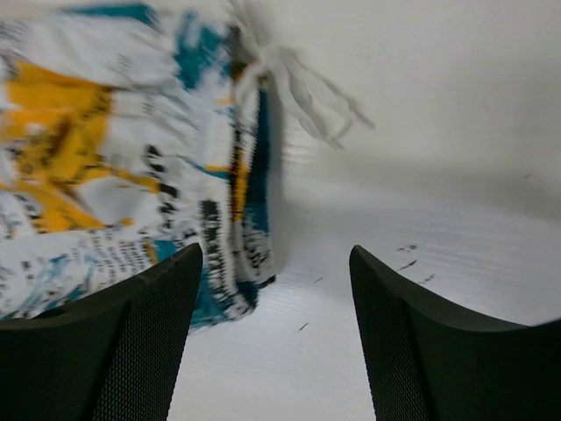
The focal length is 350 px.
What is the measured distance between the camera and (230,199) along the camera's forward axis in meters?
0.19

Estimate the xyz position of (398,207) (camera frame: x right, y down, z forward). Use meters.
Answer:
(0.068, 0.000, 0.213)

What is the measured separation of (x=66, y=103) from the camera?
217 millimetres

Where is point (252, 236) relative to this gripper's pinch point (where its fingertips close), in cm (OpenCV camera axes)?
(-1.6, -0.2, 5.6)

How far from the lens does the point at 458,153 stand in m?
0.20

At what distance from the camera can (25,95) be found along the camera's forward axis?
218 mm

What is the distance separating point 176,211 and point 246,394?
0.15m

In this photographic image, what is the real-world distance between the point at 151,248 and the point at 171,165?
2.26 inches

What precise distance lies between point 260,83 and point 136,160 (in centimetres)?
9.1

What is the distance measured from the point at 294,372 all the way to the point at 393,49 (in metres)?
0.23

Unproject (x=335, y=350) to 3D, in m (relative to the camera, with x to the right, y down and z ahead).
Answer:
(0.033, 0.100, 0.240)

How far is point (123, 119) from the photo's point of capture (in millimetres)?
215

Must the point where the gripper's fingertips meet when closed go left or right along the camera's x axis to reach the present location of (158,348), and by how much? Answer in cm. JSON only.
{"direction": "left", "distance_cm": 3.2}

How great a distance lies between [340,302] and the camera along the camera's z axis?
0.764 ft

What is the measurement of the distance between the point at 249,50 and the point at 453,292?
0.644ft

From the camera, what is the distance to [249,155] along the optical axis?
200 mm

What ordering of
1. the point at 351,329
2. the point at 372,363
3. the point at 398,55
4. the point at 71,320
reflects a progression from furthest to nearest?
the point at 351,329
the point at 398,55
the point at 372,363
the point at 71,320

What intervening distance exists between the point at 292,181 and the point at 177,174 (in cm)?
7.2

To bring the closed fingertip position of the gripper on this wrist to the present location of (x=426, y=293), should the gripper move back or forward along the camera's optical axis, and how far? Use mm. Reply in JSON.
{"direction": "back", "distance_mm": 56}

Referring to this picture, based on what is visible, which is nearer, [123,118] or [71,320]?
[71,320]

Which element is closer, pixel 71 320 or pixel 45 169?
pixel 71 320

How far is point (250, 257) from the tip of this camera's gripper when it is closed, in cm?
5.6

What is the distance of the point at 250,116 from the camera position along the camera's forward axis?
201 millimetres

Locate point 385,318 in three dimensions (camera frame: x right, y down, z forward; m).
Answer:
(0.026, 0.029, 0.091)

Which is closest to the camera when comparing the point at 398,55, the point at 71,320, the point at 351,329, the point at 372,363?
the point at 71,320

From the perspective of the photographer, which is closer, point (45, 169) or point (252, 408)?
point (45, 169)

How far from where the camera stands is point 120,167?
21.6 cm
